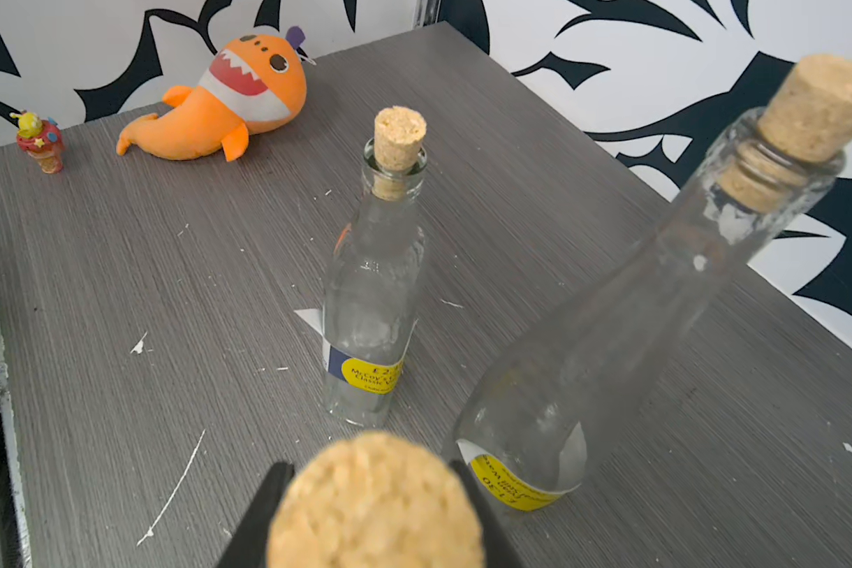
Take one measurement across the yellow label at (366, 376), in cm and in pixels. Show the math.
Real size: about 3.5 cm
Edges: (344, 376), (399, 376)
Apparent size = 399 - 344 = 55 px
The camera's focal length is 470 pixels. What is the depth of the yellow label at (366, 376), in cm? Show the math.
Depth = focal length * real size / apparent size = 470 * 3.5 / 55 = 29.9 cm
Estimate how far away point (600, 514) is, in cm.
35.5
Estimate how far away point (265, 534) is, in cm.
7.2
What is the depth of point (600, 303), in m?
0.188
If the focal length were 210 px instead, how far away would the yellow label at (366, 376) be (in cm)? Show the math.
Depth = focal length * real size / apparent size = 210 * 3.5 / 55 = 13.4 cm
